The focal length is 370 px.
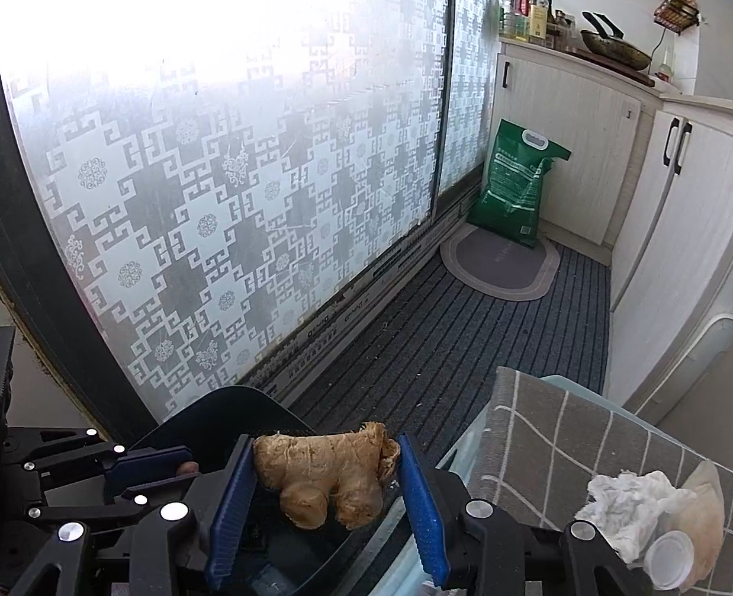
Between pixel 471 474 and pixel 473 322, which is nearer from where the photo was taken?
pixel 471 474

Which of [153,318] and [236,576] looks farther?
[236,576]

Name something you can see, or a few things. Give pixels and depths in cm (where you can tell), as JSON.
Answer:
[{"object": "pale wrapper", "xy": [709, 497]}, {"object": "white cap", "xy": [669, 558]}, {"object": "crumpled white tissue", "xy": [629, 494]}, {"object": "patterned frosted glass door", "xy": [221, 172]}, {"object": "grey checked cloth", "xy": [582, 438], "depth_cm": 15.9}]

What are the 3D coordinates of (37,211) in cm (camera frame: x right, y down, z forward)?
(-26.1, -8.3, 19.8)

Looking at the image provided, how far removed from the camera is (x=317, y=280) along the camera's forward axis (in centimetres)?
64.7

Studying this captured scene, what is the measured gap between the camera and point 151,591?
0.040m

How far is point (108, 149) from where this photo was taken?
24.4 centimetres

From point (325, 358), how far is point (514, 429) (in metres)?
0.619

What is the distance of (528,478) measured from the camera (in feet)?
0.437

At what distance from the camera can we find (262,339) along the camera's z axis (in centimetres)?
56.6

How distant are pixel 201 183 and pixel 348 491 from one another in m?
0.364

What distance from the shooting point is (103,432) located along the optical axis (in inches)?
11.98

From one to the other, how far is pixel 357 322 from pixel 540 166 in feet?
2.888

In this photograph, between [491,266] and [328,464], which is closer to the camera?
[328,464]

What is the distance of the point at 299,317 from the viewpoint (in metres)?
0.642

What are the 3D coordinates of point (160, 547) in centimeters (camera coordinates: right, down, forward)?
(-4.1, 5.0, 5.2)

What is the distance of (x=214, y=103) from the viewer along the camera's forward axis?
32.5 centimetres

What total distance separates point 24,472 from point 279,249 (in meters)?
0.442
